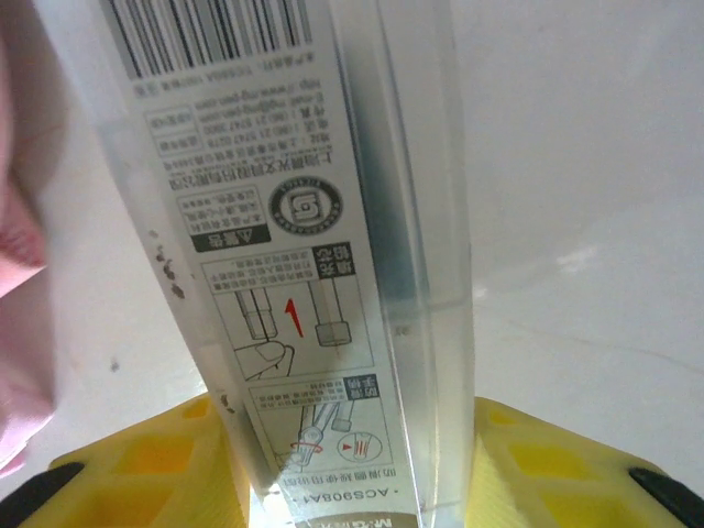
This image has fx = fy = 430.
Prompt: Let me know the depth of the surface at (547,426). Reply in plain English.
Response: Looks like 3.0in.

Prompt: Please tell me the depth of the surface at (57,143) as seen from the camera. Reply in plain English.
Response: It's roughly 5.0in from the lens.

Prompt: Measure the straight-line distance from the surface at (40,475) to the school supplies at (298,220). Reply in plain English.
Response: About 2.0in.

